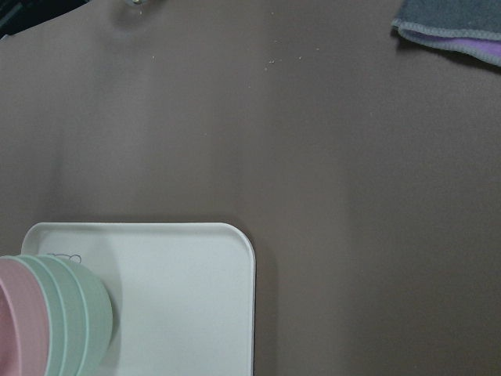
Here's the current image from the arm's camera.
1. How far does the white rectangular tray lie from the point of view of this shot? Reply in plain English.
From the lens, the white rectangular tray is about 13.4 inches away.
